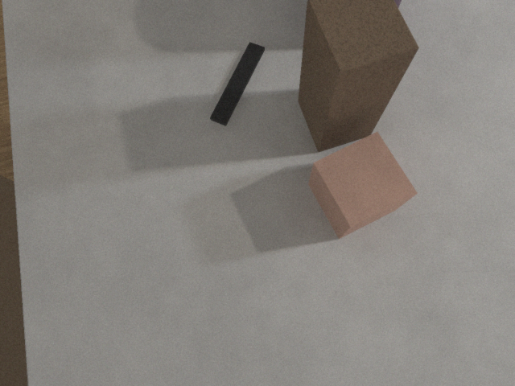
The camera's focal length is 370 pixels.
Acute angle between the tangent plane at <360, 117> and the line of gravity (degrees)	0°
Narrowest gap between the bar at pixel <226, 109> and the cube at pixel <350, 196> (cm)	8.4 cm
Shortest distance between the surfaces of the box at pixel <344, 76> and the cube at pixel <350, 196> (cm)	1.5 cm
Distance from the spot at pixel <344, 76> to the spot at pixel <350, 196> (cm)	7.6 cm
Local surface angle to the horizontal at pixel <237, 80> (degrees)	0°
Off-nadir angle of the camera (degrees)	16°
